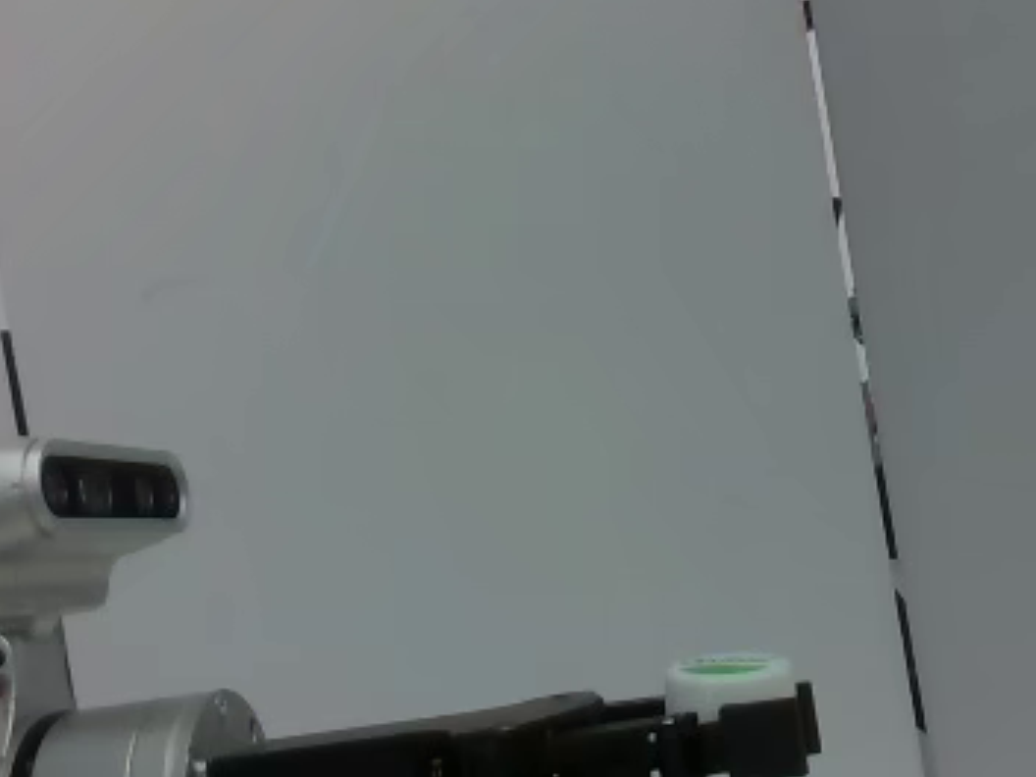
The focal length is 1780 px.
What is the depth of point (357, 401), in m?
0.829
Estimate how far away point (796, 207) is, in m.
0.908
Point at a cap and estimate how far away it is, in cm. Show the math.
Location: (710, 681)
Endpoints: (666, 687), (796, 687)
Apparent span = 796 - 666 = 130 px
Real span: about 3.2 cm
Distance = focal length * real span / apparent span = 1780 * 3.2 / 130 = 43.8 cm
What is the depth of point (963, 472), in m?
0.846
